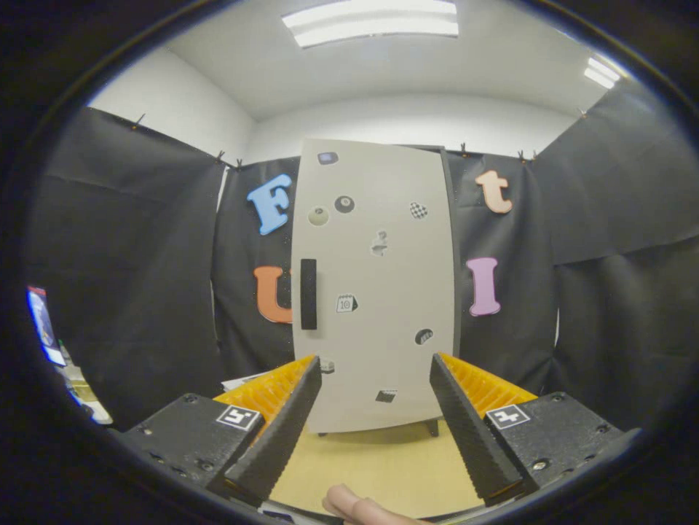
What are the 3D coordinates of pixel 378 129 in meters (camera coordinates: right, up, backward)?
(0.185, 1.084, -1.401)

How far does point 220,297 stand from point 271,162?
878 mm

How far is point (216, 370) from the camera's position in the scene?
3.208ft

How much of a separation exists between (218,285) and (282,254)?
0.406 meters

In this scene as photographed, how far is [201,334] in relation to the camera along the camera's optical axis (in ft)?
3.158

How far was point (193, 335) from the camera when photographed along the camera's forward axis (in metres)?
0.912

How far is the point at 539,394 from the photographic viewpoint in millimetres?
681

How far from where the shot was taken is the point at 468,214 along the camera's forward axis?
971 mm

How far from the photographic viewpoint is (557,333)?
0.718m

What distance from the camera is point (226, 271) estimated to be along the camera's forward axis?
1.082 meters

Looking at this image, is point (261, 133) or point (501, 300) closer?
point (501, 300)

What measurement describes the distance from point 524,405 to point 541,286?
1.097 metres

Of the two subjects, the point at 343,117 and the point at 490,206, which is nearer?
the point at 490,206

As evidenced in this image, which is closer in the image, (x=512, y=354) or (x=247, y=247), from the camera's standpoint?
(x=512, y=354)

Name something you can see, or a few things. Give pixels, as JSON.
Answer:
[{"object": "shoe cabinet", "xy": [374, 284]}, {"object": "dark vertical handle", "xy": [309, 294]}]

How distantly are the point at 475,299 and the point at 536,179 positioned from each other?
31.88 inches

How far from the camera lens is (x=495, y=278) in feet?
2.937

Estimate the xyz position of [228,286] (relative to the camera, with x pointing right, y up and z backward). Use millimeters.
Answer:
(-616, -138, -1076)
